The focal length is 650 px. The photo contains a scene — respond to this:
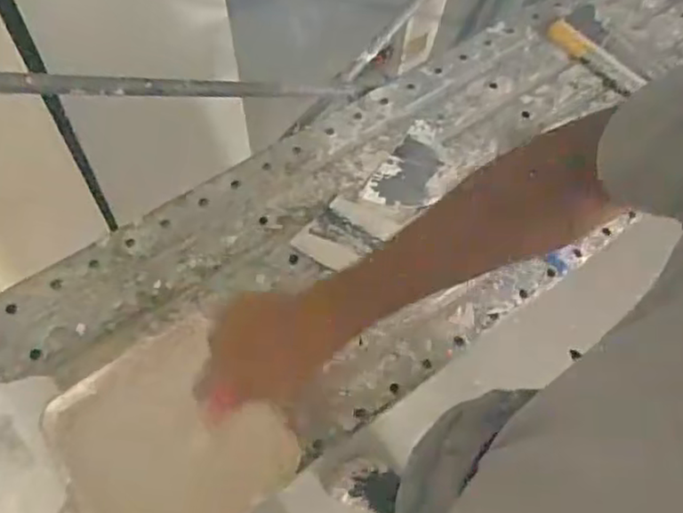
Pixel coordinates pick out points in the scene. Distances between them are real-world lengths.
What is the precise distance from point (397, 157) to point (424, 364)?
28.4cm

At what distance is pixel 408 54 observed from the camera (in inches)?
63.95

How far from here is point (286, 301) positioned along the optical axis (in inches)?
22.03

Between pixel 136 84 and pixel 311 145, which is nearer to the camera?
pixel 136 84

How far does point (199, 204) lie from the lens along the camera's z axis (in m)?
0.842

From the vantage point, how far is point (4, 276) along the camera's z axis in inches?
41.13

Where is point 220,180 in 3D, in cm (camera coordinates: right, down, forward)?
(-16.1, -10.1, 86.3)

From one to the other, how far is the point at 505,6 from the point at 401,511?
132.5cm

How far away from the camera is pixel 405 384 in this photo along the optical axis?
75.9 centimetres

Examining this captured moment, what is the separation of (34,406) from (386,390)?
1.215ft

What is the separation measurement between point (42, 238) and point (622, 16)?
981 millimetres

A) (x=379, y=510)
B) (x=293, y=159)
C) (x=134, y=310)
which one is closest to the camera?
(x=134, y=310)

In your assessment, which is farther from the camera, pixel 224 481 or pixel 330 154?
pixel 330 154

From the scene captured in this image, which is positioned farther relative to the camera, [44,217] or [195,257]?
[44,217]

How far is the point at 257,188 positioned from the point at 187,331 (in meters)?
0.260

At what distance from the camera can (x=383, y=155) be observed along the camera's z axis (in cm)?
88.8

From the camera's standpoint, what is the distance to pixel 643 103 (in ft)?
1.456

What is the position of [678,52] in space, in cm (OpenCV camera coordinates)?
(50.7, -30.7, 99.8)

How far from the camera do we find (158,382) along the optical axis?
671 mm

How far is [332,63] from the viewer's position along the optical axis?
148.8 cm

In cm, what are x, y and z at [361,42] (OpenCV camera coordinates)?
(4.4, -49.0, 148.6)

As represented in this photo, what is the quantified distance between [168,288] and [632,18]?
2.623 ft

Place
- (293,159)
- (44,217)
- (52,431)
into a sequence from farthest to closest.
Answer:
(44,217) → (293,159) → (52,431)
